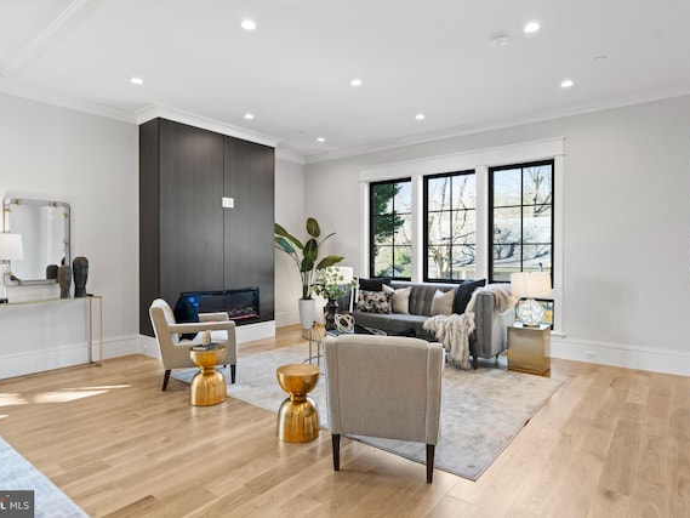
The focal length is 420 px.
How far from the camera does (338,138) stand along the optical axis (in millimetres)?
6550

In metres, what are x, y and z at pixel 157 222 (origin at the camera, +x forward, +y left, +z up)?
(5.13, 2.29, 0.44)

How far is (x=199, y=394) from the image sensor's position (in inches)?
140

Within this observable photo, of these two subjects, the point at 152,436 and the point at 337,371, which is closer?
the point at 337,371

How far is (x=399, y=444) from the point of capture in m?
2.83

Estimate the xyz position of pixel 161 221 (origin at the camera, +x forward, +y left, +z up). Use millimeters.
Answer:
(5121, 2225, 457)

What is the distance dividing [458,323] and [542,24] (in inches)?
113

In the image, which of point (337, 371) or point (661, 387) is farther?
point (661, 387)

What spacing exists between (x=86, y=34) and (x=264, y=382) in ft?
11.1

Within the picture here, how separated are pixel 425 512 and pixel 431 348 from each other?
2.62 feet

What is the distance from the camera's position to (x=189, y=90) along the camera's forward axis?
4548 mm

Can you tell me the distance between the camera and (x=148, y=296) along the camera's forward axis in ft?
17.3

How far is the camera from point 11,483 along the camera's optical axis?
2361 mm

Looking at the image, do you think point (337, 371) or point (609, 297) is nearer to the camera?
point (337, 371)

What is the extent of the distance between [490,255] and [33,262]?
5544mm

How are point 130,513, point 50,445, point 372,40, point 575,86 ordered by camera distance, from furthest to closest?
point 575,86 > point 372,40 > point 50,445 > point 130,513

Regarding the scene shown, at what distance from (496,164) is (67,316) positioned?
5634 mm

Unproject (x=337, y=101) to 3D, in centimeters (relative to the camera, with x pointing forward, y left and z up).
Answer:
(491, 9, 182)

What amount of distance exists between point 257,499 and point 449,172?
5168 mm

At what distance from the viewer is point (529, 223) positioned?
559cm

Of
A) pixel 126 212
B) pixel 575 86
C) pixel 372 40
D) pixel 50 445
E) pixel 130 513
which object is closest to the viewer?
pixel 130 513

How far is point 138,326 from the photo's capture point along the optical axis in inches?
213

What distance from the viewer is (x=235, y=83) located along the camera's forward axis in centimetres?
435
